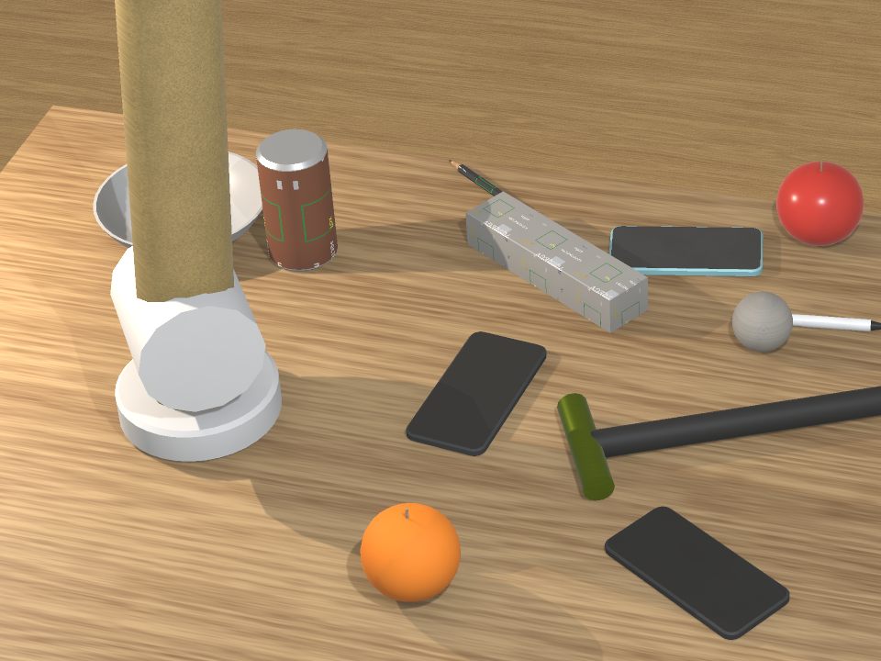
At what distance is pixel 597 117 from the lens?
13.299ft

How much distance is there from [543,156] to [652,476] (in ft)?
6.274

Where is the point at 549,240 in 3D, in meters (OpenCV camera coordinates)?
(0.100, -0.083, 2.312)

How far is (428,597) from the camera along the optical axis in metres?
1.984

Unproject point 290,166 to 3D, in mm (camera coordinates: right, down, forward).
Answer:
(-137, -149, 2287)

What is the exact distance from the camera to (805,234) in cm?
231.4

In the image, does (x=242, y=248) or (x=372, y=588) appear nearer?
(x=372, y=588)

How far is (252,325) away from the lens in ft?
6.878

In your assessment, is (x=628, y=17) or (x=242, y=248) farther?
(x=628, y=17)

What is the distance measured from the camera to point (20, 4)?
4.448 m

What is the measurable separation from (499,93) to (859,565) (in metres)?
2.210

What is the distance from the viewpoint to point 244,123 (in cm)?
410.3

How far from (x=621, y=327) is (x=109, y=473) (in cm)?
47.9

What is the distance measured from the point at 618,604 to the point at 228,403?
397mm

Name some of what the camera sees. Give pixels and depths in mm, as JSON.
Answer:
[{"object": "ball", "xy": [762, 321], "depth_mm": 2192}, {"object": "pencil", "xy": [476, 178], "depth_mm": 2451}]

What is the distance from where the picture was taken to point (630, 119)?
404.4 cm

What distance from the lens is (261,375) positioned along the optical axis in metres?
2.188

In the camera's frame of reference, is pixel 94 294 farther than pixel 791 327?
Yes
